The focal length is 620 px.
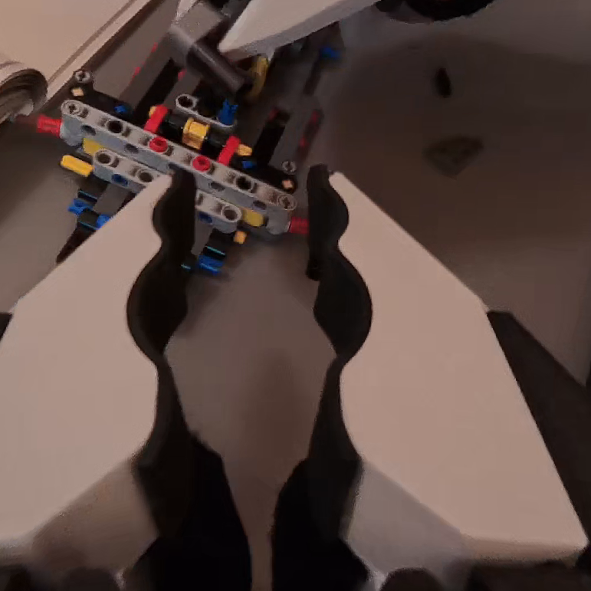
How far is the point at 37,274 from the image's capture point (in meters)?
0.201

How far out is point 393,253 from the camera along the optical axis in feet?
0.359

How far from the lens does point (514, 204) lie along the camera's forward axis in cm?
27.1

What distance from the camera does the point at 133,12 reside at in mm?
269

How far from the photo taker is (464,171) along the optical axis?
273 mm

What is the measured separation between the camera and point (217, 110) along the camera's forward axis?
0.222 m

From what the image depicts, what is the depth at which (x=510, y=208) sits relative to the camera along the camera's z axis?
268 mm

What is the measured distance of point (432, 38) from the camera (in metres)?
0.317
